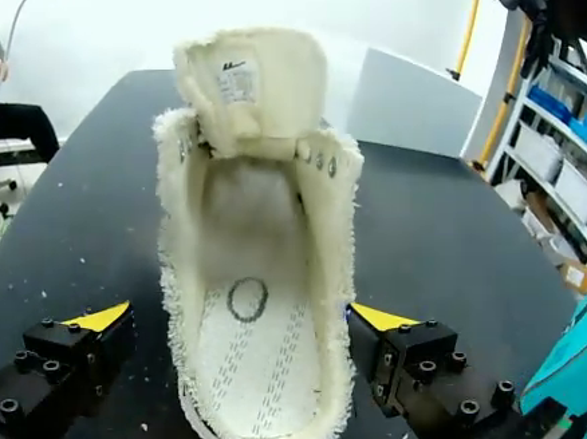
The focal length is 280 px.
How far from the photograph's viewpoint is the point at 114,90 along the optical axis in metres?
0.41

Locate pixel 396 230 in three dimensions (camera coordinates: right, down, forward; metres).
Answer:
(0.098, 0.011, 0.257)

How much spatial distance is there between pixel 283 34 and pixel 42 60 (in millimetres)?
1766

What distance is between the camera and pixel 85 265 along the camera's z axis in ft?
0.48

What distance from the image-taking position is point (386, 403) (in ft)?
0.24

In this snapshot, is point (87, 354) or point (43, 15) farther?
point (43, 15)

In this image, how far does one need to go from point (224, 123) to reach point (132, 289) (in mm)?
113

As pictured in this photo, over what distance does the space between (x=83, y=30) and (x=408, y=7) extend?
1.87 meters

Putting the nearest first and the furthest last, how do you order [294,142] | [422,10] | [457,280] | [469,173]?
[294,142]
[457,280]
[469,173]
[422,10]

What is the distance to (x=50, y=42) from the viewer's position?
0.88 meters

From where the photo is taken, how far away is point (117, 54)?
109.9 cm

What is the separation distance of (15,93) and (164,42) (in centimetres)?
102.6

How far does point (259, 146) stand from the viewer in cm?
17.6

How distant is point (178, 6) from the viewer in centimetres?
104.0

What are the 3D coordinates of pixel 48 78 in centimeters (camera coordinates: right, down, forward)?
(-134.9, -82.0, 100.8)

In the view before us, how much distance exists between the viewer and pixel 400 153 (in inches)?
16.54

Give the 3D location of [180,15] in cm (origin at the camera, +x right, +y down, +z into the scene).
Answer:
(-52.3, -104.0, 107.6)

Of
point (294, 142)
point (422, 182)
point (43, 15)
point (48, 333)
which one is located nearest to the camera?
point (48, 333)

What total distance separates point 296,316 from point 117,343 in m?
0.10

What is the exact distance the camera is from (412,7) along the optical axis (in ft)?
4.20

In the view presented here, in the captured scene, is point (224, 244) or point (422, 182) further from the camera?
point (422, 182)

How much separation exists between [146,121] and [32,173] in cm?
151.1
